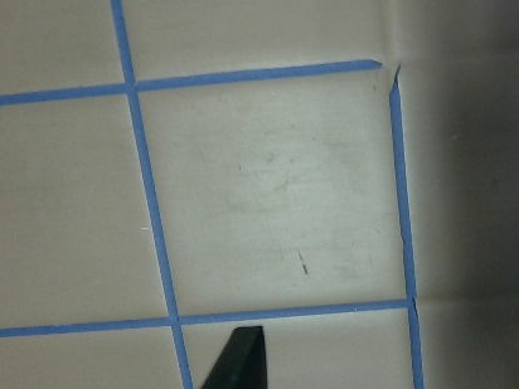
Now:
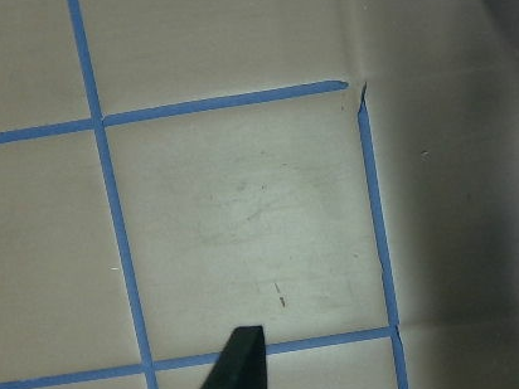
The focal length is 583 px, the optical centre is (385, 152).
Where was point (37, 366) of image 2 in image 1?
[70, 313]
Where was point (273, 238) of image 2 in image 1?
[300, 210]
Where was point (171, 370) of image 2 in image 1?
[197, 325]
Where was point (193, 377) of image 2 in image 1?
[216, 333]
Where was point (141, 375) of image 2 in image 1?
[168, 328]
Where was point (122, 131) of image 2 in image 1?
[155, 97]
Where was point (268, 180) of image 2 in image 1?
[297, 154]
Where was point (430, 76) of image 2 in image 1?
[465, 61]
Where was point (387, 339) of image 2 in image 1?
[403, 310]
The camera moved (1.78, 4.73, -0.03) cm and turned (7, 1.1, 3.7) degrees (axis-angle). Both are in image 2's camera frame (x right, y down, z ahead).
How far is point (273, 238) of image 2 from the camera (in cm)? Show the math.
In image 1: (300, 210)
Lens distortion: small
With the camera's turn undone = (300, 210) rotated by (-7, -1.1, -3.7) degrees = (293, 289)
Parallax in y = 289 - 238 = 51 px
Pixels from centre = 289 - 152 = 137 px
Depth = (focal length * move down - pixels from centre * move ahead) / parallax = (583 * 4.73 - 137 * (-0.03)) / 51 = (2757.59 - (-4.11)) / 51 = 2761.7 / 51 = 54.2 cm
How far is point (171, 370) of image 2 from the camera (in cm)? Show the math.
In image 1: (197, 325)
Lens distortion: small
With the camera's turn undone = (197, 325) rotated by (-7, -1.1, -3.7) degrees = (190, 420)
Parallax in y = 420 - 370 = 50 px
Pixels from centre = 420 - 152 = 268 px
Depth = (focal length * move down - pixels from centre * move ahead) / parallax = (583 * 4.73 - 268 * (-0.03)) / 50 = (2757.59 - (-8.04)) / 50 = 2765.63 / 50 = 55.3 cm
